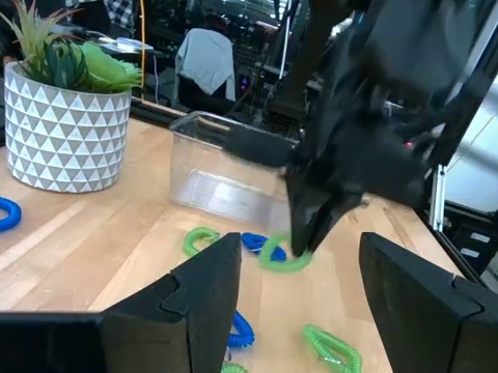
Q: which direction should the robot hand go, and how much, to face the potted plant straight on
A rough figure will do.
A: Left: 23 cm and up: 4 cm
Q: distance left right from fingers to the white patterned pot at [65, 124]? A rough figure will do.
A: Left: 24 cm
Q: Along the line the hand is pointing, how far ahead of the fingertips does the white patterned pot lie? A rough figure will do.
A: 27 cm
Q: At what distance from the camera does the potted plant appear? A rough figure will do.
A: 36 cm
